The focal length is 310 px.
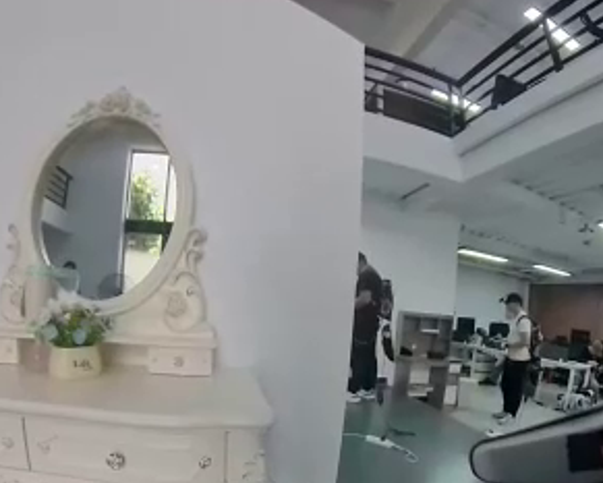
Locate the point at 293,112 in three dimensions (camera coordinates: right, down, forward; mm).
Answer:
(-26, -441, 1090)

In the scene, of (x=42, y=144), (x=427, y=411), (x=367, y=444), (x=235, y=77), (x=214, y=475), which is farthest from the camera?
(x=427, y=411)

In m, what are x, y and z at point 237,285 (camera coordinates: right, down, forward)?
(-0.196, 0.128, 0.939)

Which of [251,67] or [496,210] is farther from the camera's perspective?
[496,210]

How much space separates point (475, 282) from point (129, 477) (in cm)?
499.5

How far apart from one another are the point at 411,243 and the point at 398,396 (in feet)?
6.475

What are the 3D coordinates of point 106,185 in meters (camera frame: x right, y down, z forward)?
(-0.601, -0.203, 0.915)

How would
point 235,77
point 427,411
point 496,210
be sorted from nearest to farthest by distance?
point 235,77 < point 427,411 < point 496,210

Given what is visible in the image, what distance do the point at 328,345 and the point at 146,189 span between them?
2.501 ft

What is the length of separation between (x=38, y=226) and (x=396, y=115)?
3.196 metres

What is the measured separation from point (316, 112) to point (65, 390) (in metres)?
1.098

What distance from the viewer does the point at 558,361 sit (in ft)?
12.802

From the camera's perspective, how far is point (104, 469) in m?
0.396

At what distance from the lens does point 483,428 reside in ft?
8.573

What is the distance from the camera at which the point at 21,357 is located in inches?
24.31

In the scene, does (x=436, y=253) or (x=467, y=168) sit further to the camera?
(x=436, y=253)

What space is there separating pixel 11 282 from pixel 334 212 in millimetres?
1031

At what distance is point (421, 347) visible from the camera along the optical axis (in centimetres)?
365.1

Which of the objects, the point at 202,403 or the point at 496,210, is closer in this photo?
the point at 202,403

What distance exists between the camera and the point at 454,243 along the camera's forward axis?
424.2cm

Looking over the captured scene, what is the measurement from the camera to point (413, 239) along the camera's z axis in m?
4.034

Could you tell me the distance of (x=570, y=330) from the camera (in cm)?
418.0

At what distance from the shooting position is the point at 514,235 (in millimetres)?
4449
